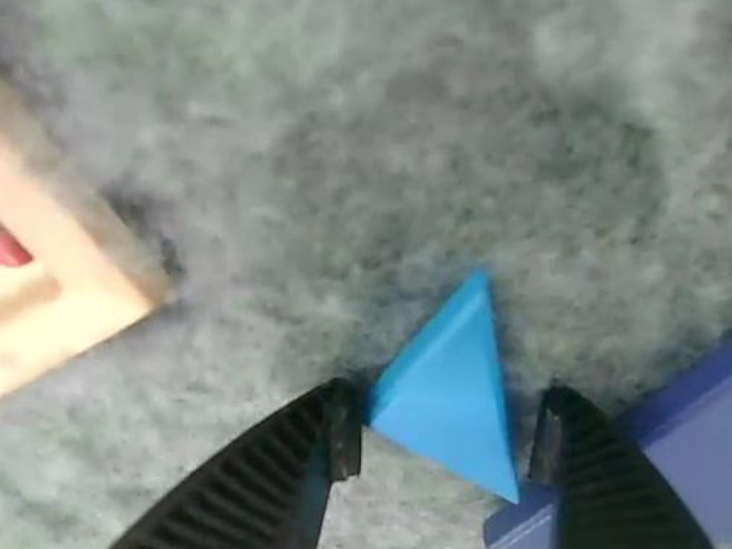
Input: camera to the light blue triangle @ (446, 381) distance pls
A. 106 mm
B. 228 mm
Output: A. 106 mm
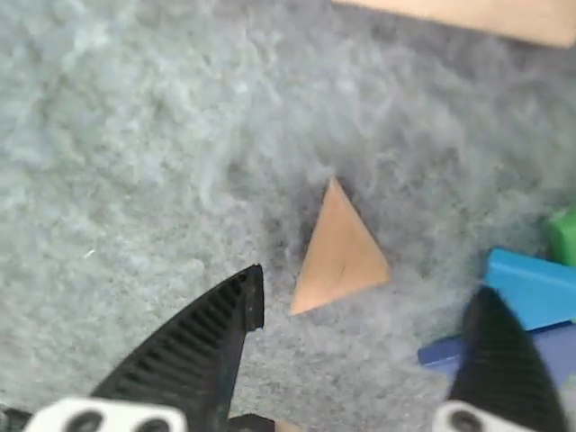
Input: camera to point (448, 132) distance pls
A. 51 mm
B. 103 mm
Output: B. 103 mm
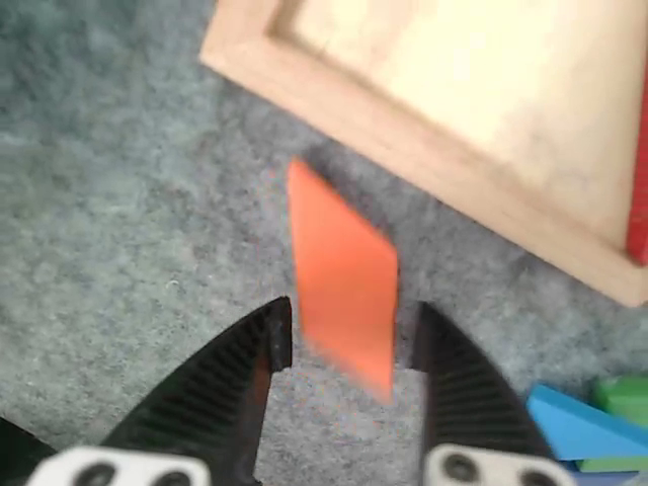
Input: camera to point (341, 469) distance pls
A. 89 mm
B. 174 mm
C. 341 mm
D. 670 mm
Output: B. 174 mm
